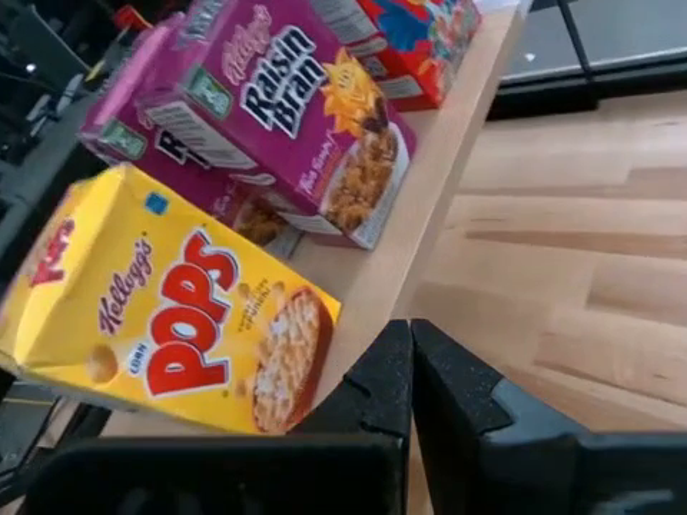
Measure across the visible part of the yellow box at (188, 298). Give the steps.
Physical size ≈ 7.3 cm
Edge pixels: (125, 404), (230, 230)
Apparent size = √((230 − 125)² + (404 − 230)²) = 203 px
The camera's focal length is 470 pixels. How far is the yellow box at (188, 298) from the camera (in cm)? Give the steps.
Distance = focal length × physical size / apparent size = 470 × 7.3 / 203 = 16.9 cm
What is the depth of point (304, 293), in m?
0.217
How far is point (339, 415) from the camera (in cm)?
6.2
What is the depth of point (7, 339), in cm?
13.8
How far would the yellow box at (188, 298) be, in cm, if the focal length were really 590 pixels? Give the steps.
Distance = focal length × physical size / apparent size = 590 × 7.3 / 203 = 21.2 cm
